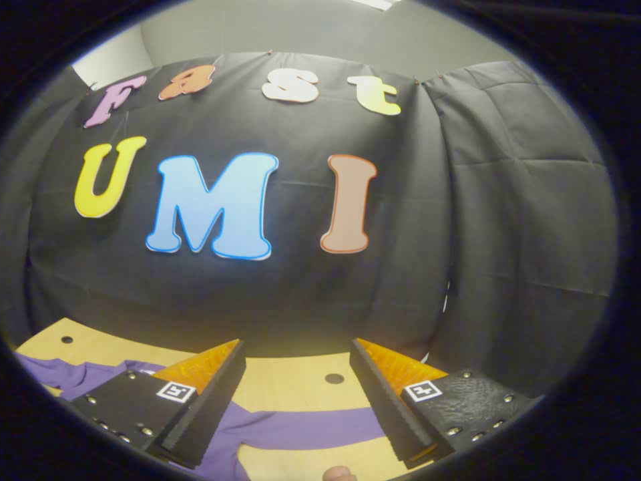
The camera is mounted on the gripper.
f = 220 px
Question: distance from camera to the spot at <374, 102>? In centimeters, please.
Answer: The z-distance from the camera to the spot at <374, 102> is 78.9 cm.

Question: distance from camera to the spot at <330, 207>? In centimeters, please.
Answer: The z-distance from the camera to the spot at <330, 207> is 63.3 cm.

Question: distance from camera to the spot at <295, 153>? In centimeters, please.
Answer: The z-distance from the camera to the spot at <295, 153> is 62.0 cm.

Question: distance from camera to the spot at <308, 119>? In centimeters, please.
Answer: The z-distance from the camera to the spot at <308, 119> is 66.3 cm.

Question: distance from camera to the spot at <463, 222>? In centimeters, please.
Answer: The z-distance from the camera to the spot at <463, 222> is 70.2 cm.

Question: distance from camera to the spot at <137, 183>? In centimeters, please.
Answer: The z-distance from the camera to the spot at <137, 183> is 44.9 cm.

